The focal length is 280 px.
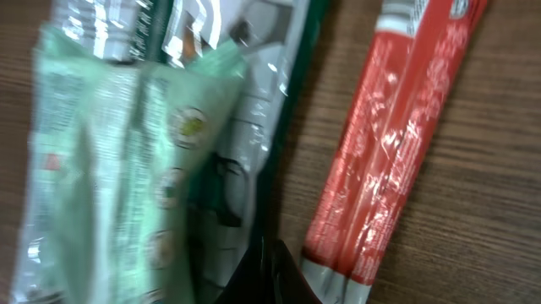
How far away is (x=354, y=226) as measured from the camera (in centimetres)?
9.4

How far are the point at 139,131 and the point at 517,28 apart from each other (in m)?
0.124

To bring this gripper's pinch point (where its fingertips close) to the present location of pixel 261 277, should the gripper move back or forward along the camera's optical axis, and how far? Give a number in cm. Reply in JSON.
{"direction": "back", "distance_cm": 2.7}

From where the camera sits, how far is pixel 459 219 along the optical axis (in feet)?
0.306

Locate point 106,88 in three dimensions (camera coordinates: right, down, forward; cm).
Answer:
(-5.0, -2.0, 8.5)

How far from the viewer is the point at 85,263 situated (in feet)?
0.292

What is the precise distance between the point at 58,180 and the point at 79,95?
0.093 feet

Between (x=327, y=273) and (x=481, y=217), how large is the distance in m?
0.055

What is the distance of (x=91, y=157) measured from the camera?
8.5 centimetres

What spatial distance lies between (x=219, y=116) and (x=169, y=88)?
0.018 metres

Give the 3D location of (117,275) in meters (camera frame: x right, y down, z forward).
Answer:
(-0.048, 0.040, 0.087)

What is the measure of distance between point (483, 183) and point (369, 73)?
0.174 feet

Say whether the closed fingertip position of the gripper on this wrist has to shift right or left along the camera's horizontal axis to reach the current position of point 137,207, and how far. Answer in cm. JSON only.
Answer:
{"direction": "left", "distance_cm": 3.9}

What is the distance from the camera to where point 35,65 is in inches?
6.41

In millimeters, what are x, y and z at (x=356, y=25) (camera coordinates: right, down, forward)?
(34, -48, 103)

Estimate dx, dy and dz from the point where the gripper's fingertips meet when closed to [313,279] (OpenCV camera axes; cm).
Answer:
(1.6, 1.1, 0.2)

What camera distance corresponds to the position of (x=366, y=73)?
0.095 meters

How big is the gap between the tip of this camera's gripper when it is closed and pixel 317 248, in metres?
0.018

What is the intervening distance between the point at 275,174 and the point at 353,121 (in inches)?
1.49

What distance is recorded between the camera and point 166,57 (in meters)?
0.117

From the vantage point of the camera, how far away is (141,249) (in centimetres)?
8.3

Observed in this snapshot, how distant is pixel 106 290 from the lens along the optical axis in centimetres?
8.9
